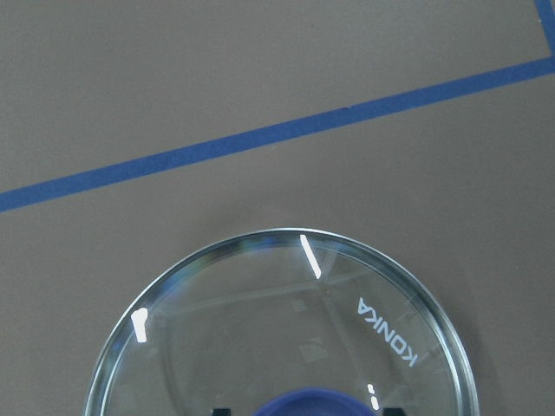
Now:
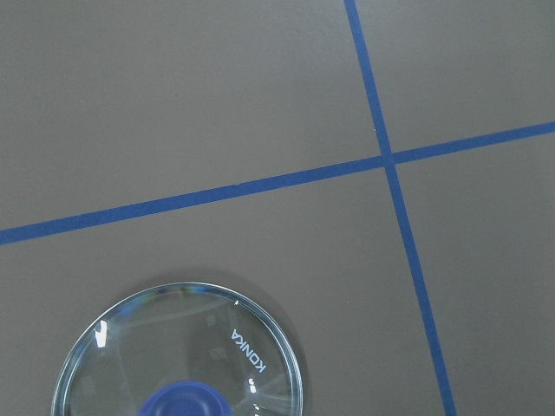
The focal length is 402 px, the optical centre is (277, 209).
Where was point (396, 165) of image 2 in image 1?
out of view
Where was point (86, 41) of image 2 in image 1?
out of view
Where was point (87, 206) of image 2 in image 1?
[152, 146]
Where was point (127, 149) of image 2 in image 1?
[199, 67]
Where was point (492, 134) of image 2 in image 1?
out of view
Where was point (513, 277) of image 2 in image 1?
out of view
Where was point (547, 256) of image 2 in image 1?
out of view
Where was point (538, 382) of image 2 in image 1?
out of view
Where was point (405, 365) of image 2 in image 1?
out of view
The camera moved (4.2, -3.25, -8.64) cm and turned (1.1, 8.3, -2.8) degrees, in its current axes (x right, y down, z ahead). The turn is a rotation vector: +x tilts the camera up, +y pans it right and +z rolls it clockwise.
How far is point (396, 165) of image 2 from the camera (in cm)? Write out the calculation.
Same point in image 1: out of view, so can't triangulate
Depth ≈ 34.9 cm
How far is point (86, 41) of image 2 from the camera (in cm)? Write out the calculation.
Same point in image 1: out of view, so can't triangulate
Depth ≈ 30.4 cm
